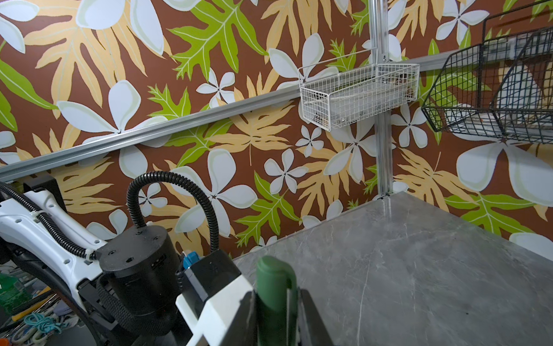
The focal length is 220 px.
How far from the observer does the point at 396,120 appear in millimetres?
711

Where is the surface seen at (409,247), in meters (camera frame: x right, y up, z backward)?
(0.336, -0.178, -0.544)

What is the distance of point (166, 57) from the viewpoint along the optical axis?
51.8 centimetres

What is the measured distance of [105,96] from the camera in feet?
1.641

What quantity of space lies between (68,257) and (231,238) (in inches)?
18.55

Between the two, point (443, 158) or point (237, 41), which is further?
point (443, 158)

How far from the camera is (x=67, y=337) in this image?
53.5 cm

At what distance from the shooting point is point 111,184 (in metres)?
0.551

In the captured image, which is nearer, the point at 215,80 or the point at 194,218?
the point at 215,80

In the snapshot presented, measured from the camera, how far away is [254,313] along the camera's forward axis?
0.077m

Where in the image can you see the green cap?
(274, 287)

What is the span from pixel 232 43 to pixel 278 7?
0.149 m

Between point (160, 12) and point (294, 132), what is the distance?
1.408 feet

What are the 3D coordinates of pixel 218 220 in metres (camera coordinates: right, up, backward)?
(-0.182, -0.142, -0.672)

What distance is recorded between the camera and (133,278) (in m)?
0.177

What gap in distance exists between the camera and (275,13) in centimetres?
57.1

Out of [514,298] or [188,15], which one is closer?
[514,298]

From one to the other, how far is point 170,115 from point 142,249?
44.1 centimetres
